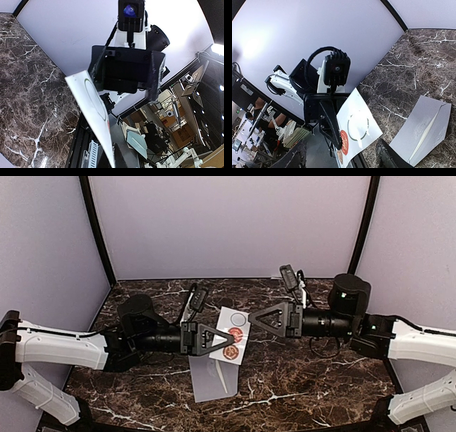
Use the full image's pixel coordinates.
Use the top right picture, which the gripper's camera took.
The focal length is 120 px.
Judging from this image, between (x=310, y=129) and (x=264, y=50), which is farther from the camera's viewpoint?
(x=310, y=129)

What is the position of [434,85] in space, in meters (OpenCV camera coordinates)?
(0.334, 0.005, 0.335)

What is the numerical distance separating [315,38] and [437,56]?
2.083 ft

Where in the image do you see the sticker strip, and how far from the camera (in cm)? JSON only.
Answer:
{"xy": [367, 121], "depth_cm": 11.1}

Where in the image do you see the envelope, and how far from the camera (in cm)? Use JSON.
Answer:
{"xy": [423, 129], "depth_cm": 28.7}

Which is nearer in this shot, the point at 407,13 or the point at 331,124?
the point at 331,124

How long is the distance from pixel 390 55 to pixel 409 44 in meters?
0.140

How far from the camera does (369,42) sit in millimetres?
726

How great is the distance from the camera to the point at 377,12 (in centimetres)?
67.4

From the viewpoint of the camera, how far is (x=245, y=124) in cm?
283.5

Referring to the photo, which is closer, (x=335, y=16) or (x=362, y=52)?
(x=335, y=16)

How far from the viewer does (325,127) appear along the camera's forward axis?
19.5cm

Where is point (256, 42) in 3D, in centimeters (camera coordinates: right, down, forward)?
(-51.2, -25.2, 57.0)

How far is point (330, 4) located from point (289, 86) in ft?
1.771

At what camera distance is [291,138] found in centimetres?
79.1

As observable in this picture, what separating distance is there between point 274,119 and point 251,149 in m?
2.284

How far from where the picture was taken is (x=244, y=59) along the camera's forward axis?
58.3cm

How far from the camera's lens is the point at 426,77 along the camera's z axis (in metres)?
0.385

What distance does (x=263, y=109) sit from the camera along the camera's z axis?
77.0 centimetres
